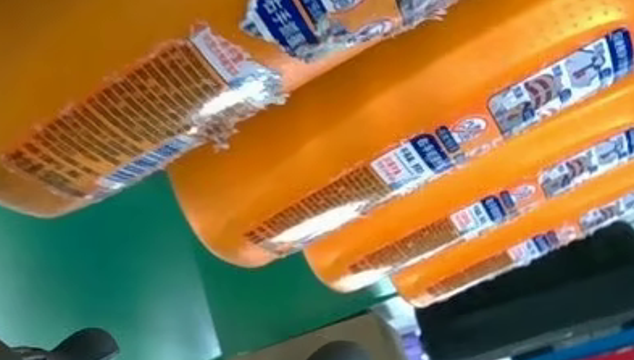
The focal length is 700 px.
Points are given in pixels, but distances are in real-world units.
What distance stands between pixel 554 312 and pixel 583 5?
609 millimetres

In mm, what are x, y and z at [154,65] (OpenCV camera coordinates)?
(-42, -30, 176)

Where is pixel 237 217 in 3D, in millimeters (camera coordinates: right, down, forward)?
(-33, 15, 285)

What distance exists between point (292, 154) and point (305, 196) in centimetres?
2.1

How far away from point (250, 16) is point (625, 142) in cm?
26.6

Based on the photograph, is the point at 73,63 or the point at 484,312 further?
the point at 484,312

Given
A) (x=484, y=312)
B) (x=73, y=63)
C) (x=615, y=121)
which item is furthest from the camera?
(x=484, y=312)

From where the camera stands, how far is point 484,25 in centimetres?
26.0

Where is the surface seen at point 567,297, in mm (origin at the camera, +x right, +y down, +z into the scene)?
(267, 130, 804)

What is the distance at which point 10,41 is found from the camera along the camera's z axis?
0.566 feet

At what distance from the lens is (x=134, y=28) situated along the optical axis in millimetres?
169

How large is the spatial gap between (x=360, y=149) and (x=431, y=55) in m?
0.04

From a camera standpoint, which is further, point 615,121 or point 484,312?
point 484,312

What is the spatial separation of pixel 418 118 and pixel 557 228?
0.26m

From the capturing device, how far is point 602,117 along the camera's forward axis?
0.36 m

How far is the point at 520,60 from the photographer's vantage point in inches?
10.41

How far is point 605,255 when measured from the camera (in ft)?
2.68

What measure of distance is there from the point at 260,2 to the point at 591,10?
5.41 inches

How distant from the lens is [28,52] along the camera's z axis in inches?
6.79

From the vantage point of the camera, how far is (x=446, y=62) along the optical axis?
263 millimetres

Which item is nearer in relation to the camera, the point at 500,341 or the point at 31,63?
the point at 31,63

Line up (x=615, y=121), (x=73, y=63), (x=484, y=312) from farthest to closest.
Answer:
(x=484, y=312)
(x=615, y=121)
(x=73, y=63)

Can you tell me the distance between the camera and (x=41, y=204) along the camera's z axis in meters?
0.20
